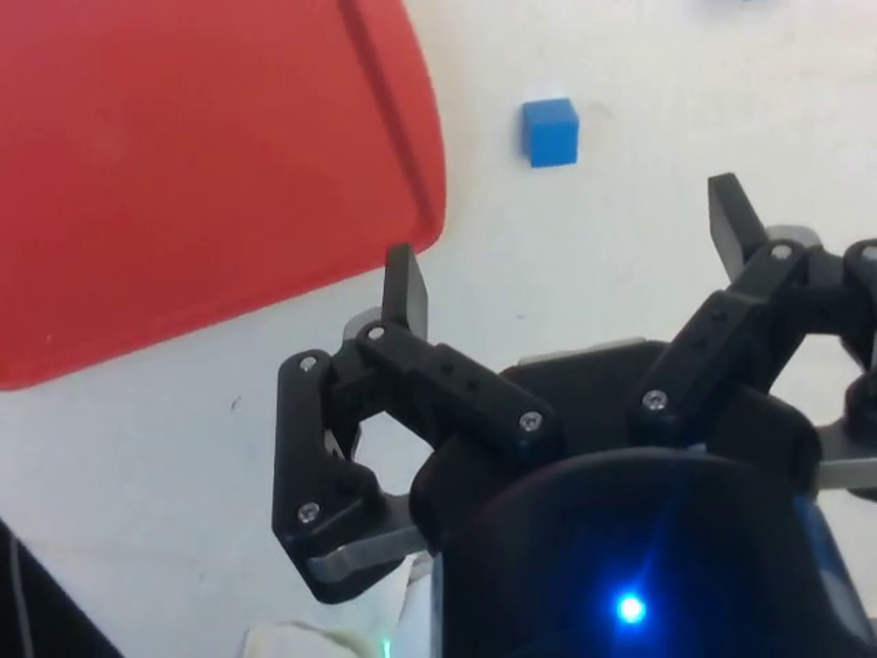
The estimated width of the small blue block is 3.4 cm.
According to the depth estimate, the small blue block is 49.6 cm from the camera.
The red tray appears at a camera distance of 51.4 cm.
